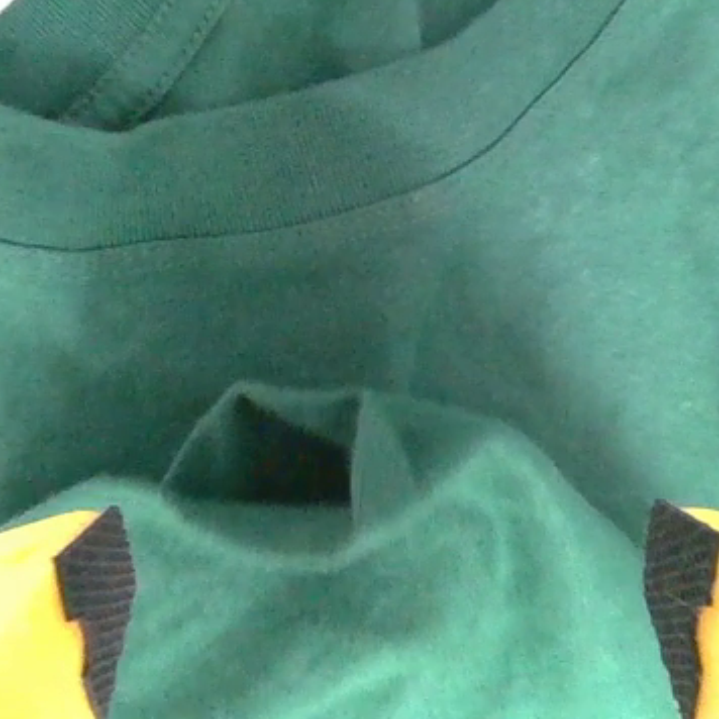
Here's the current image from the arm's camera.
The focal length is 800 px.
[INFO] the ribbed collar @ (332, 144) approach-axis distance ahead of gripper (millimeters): 90
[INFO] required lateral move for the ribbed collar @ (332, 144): left
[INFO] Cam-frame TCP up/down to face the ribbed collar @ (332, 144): up
